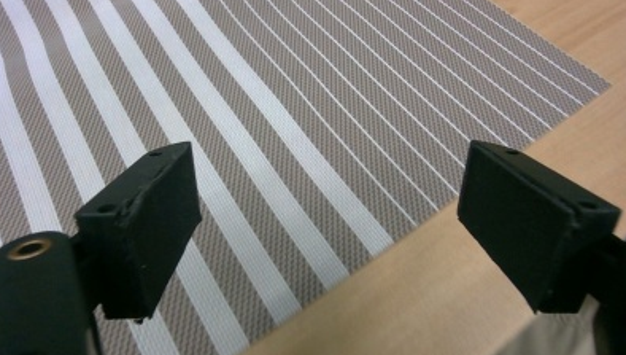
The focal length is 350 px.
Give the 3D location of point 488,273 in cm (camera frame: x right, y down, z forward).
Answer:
(7.8, 4.2, 15.3)

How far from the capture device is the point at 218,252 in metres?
0.154

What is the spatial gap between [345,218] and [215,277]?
0.064 m

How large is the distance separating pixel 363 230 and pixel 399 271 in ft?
0.079

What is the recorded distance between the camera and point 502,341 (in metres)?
0.142

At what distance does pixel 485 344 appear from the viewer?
14.2 cm

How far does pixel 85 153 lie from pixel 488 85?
0.745ft

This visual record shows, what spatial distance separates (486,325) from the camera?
14.4 cm

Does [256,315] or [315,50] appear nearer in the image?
[256,315]

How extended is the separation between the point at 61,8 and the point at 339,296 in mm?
256

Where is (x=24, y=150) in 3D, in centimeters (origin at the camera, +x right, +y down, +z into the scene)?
(-15.0, -1.4, 17.6)

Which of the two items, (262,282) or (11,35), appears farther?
(11,35)

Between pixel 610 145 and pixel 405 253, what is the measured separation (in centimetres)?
13.0

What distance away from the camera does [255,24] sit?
0.221 meters

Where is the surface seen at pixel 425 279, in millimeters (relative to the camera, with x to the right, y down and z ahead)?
(49, 44, 151)

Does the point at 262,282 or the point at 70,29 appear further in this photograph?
the point at 70,29

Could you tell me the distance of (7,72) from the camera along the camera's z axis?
20.1cm

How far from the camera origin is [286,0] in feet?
0.758

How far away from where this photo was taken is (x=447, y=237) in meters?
0.159

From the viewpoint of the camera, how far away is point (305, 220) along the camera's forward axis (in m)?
0.162
